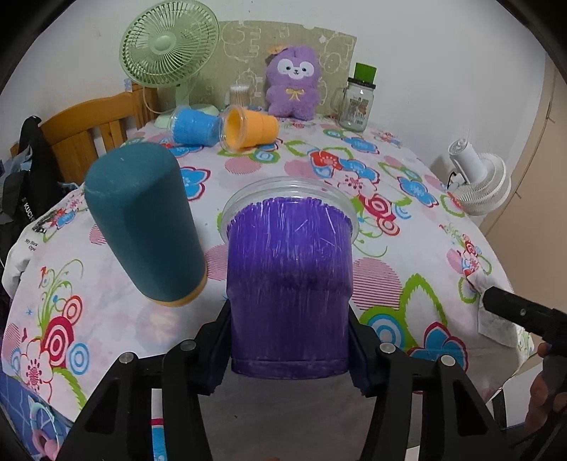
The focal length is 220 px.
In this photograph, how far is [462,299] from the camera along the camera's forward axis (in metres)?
0.176

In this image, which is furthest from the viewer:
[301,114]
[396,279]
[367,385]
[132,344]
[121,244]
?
[301,114]

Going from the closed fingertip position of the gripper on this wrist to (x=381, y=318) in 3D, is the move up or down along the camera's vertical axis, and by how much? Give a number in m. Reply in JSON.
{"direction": "down", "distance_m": 0.024}

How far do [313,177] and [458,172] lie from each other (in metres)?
0.662

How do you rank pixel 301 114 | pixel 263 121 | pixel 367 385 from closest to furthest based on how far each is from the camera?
pixel 367 385
pixel 263 121
pixel 301 114

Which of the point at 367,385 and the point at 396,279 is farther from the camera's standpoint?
the point at 396,279

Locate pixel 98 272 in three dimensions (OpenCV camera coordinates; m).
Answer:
(-0.180, 0.024, 0.151)

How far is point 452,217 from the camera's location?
281 mm

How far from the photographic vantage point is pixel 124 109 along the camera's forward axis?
420 millimetres

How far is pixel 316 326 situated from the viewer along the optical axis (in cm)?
7.8

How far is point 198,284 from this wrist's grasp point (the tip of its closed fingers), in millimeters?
67

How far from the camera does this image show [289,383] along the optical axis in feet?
0.399

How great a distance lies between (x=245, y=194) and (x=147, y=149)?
0.062 metres

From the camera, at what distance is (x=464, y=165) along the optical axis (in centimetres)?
51.4

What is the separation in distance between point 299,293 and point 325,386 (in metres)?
0.087

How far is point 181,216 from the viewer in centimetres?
10.9

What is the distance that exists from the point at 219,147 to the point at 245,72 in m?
0.346

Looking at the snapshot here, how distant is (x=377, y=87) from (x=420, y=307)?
65.9cm

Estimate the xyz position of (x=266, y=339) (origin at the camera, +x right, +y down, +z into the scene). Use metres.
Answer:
(-0.007, 0.035, 0.077)

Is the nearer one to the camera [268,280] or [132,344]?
[268,280]

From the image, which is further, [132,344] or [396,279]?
[396,279]

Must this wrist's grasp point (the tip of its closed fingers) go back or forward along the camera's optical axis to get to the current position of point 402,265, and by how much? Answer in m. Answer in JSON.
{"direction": "forward", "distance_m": 0.068}

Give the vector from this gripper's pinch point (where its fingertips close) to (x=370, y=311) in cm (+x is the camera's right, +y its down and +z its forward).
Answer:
(7.0, 1.8, 3.1)

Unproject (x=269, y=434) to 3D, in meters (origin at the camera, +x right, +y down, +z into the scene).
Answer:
(-0.010, 0.114, 0.097)

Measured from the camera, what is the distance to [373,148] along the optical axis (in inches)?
16.25

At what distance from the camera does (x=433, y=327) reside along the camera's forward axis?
154 millimetres

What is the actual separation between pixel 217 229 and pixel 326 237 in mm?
141
